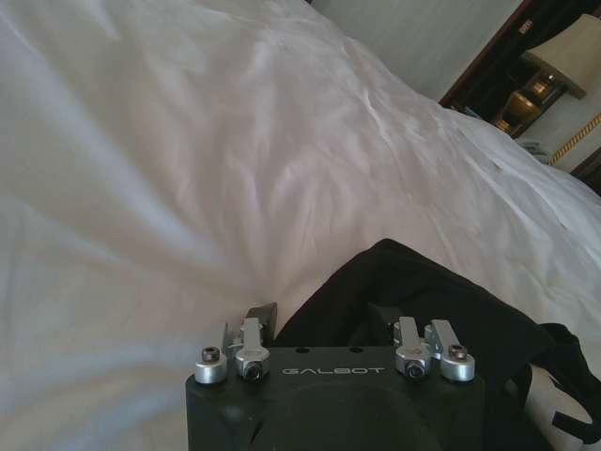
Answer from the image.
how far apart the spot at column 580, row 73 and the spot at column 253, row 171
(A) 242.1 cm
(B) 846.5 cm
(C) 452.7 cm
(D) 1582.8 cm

A

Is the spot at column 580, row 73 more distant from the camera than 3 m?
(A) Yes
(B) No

B

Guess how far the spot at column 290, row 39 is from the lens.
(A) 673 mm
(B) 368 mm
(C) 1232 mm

A

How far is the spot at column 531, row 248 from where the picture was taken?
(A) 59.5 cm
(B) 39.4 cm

A

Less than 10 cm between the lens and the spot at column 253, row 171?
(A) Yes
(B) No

B

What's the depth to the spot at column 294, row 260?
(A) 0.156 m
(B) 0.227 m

B

